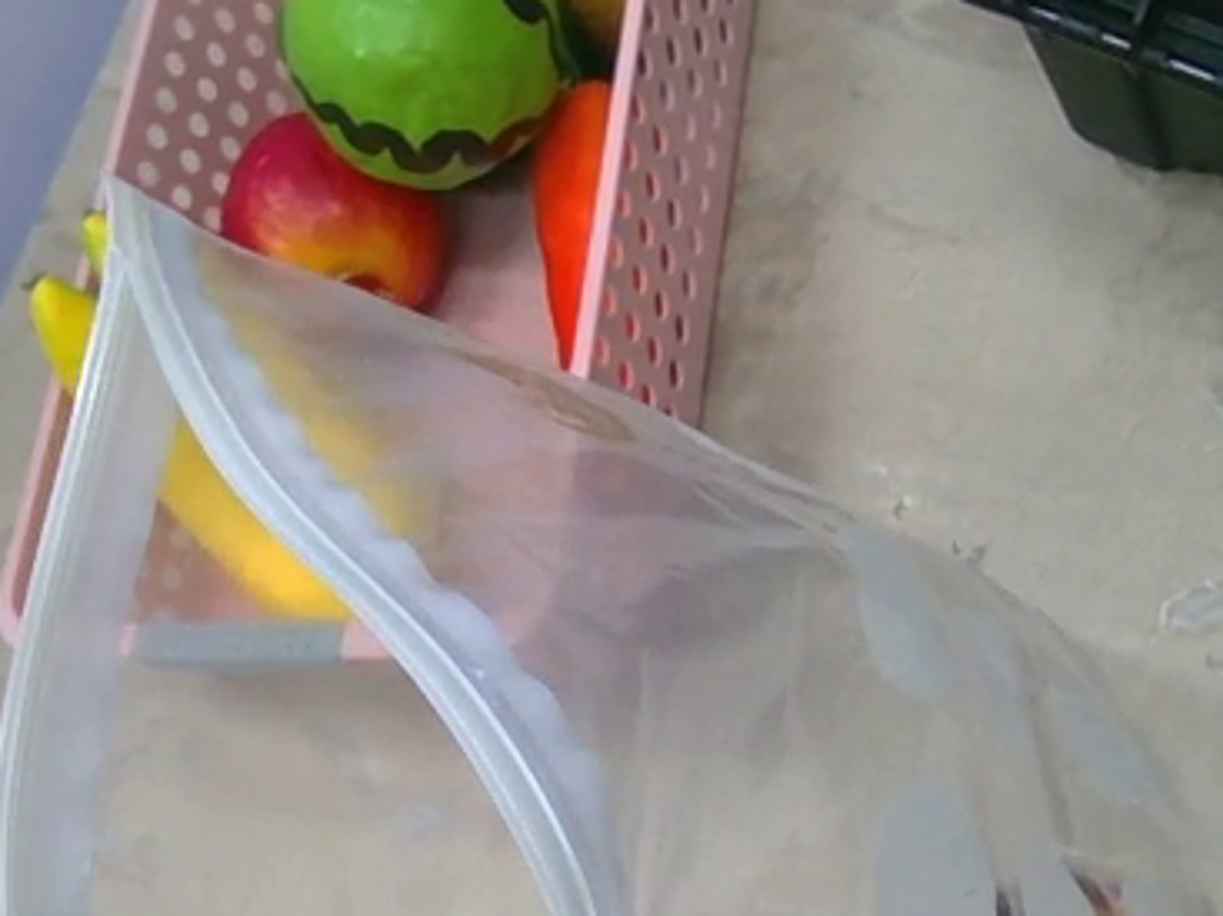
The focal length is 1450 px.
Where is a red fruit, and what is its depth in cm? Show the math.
Pixel: (314, 211)
Endpoints: (236, 168), (449, 244)
Apparent size = sqrt((449 - 236)**2 + (244 - 168)**2) = 226 px
Real size ~ 7.2 cm
Depth = focal length * real size / apparent size = 1450 * 7.2 / 226 = 46.2 cm
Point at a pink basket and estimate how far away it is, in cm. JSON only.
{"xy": [204, 84], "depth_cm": 52.6}
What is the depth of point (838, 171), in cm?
45.5
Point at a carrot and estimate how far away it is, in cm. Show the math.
Pixel: (558, 174)
Endpoints: (552, 319), (576, 87)
Apparent size = sqrt((576 - 552)**2 + (319 - 87)**2) = 233 px
Real size ~ 7.3 cm
Depth = focal length * real size / apparent size = 1450 * 7.3 / 233 = 45.4 cm
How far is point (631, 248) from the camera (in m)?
0.399
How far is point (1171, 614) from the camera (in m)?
0.370
